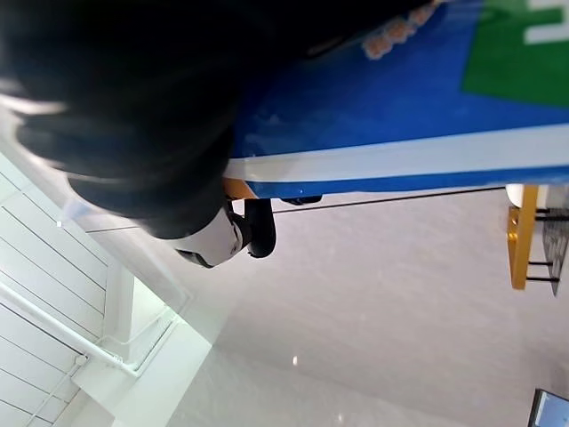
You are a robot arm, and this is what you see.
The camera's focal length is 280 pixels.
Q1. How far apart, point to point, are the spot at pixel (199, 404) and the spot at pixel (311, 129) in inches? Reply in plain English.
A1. Best guess: 72.7 inches.

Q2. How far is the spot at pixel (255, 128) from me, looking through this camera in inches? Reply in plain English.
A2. Approximately 3.0 inches.

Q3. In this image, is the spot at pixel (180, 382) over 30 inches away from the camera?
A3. yes

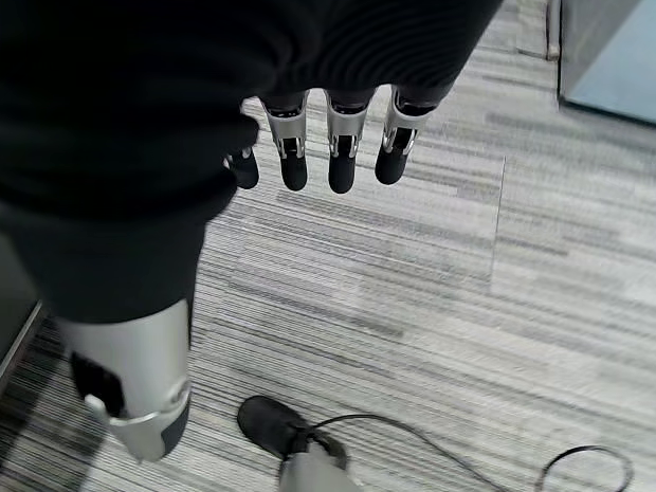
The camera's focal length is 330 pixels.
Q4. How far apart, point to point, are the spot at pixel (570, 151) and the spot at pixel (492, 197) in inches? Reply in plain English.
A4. Best guess: 8.3 inches.

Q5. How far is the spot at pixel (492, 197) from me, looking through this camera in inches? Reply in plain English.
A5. Approximately 27.1 inches.

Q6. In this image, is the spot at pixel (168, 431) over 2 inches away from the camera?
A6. yes

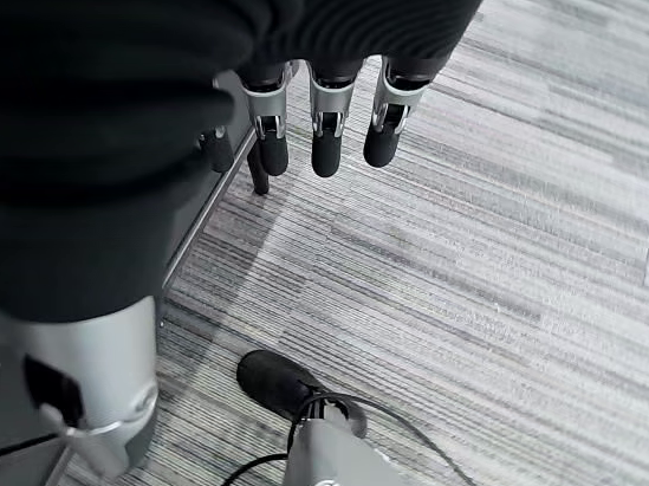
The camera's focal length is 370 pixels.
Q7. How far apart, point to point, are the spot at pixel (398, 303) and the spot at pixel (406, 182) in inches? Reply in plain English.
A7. Best guess: 7.9 inches.

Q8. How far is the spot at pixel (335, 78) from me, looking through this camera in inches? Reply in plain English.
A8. Approximately 5.5 inches.

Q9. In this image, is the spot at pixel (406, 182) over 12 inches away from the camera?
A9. yes

